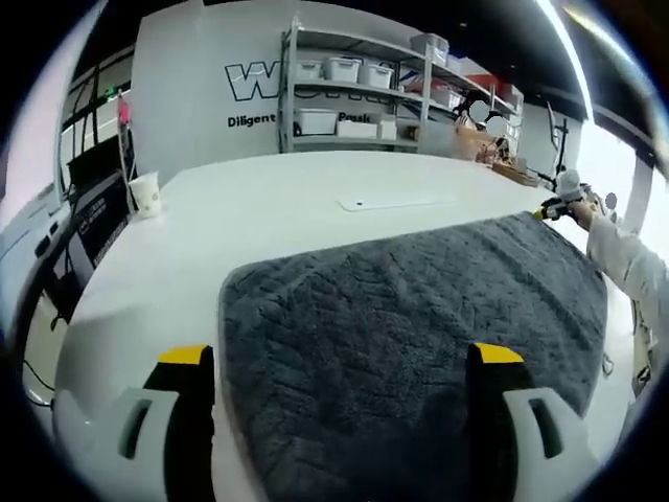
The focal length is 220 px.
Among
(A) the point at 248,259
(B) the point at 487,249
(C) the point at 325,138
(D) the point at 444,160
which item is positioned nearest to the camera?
(A) the point at 248,259

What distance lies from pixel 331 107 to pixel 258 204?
2472 millimetres

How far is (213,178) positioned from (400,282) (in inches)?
23.14

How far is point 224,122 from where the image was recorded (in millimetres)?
1851

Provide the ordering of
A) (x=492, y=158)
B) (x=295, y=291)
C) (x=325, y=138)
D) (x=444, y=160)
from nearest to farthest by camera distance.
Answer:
(x=295, y=291), (x=444, y=160), (x=492, y=158), (x=325, y=138)

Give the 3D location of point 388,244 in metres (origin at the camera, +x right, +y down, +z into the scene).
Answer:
(0.061, -0.008, 0.269)

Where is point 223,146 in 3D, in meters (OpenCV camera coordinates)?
(-1.263, -1.136, 1.985)

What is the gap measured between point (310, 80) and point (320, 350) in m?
2.089

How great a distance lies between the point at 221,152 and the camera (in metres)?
2.004

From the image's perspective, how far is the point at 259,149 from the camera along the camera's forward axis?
7.130 feet

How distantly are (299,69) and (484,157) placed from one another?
5.771ft

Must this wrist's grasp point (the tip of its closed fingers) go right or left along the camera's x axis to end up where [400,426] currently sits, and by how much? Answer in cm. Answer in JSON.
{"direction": "right", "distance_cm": 4.1}

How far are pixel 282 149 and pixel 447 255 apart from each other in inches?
92.60

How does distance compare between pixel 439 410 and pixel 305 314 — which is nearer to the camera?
pixel 439 410

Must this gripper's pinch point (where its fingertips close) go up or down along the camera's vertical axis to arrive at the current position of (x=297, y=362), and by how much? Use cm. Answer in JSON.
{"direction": "down", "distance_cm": 2.6}

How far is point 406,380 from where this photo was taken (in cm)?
12.8

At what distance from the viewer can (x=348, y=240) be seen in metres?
0.283

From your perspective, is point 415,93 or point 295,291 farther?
point 415,93

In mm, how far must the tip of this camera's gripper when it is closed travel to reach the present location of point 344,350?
32

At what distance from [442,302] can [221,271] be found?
23.1 centimetres

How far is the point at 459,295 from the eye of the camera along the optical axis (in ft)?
0.649

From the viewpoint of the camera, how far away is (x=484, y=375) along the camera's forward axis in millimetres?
67

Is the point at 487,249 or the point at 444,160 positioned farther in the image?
the point at 444,160

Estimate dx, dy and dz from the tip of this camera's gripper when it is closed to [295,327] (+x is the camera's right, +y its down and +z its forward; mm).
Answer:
(-31, 9, 37)

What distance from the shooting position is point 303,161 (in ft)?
2.244

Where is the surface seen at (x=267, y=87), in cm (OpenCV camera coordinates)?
(-77.6, -177.0, 181.8)

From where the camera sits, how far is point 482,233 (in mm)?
315
